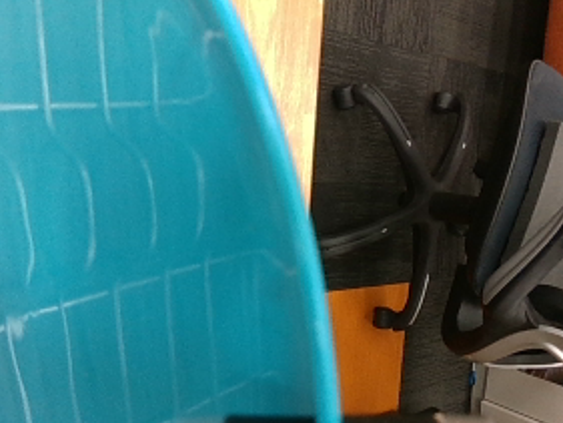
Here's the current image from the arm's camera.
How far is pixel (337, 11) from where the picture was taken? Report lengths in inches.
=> 53.0 inches
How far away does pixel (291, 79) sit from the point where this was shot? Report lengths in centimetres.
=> 38.7 centimetres
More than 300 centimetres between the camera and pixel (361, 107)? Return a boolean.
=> false
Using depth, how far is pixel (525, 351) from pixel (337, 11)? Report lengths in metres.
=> 0.804 metres
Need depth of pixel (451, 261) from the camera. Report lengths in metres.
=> 1.725 metres
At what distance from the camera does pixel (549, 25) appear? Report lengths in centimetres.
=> 158.5 centimetres
